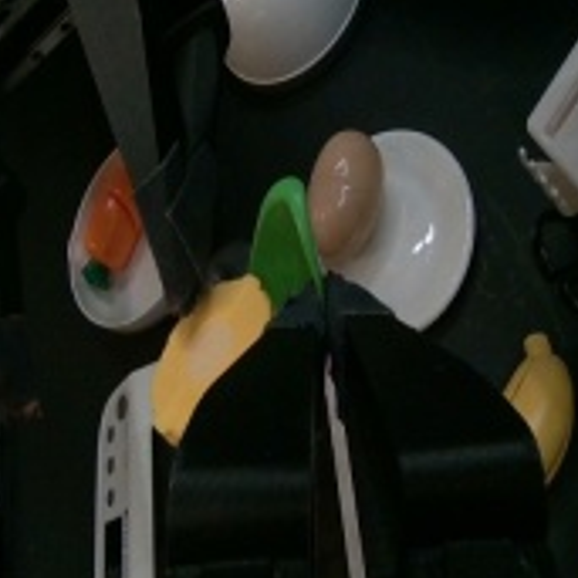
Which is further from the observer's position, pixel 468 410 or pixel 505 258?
pixel 505 258

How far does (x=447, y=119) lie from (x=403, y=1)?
3.22 inches

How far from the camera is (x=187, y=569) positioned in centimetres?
7.4

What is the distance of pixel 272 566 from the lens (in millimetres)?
74

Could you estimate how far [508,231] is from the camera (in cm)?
28.9

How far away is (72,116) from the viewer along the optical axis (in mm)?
489

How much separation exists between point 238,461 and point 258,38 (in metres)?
0.317

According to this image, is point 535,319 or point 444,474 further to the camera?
point 535,319

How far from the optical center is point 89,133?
18.56 inches

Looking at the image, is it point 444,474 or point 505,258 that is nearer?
point 444,474

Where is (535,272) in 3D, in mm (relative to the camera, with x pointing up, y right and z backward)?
(7, 131, -278)

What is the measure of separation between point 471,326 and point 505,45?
5.30 inches

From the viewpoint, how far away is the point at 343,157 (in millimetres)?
301

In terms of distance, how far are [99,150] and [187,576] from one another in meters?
0.432

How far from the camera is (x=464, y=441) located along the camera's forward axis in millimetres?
77

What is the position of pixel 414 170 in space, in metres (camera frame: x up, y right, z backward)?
(0.054, 0.075, -0.315)

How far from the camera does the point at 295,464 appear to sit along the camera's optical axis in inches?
2.97

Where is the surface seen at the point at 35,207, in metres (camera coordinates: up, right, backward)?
(0.055, -0.229, -0.479)

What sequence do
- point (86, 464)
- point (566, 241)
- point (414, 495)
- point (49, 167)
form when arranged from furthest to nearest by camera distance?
point (49, 167) → point (86, 464) → point (566, 241) → point (414, 495)

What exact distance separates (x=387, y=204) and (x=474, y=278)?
6.1 centimetres

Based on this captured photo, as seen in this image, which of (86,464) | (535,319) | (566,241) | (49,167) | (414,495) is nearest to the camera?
(414,495)

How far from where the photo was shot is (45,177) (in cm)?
48.5

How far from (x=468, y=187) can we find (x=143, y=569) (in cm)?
24.4
